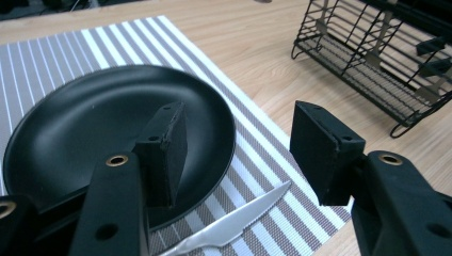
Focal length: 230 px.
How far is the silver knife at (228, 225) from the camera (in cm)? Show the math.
Actual span ~ 2.0 cm
Endpoints: (223, 217), (235, 238)
Span in the image = sqrt((235 - 223)**2 + (238 - 217)**2) = 24 px
Distance = focal length * actual span / span in the image = 230 * 2.0 / 24 = 19.2 cm
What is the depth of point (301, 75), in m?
0.364
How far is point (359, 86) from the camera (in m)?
0.346
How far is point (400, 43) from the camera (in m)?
0.472
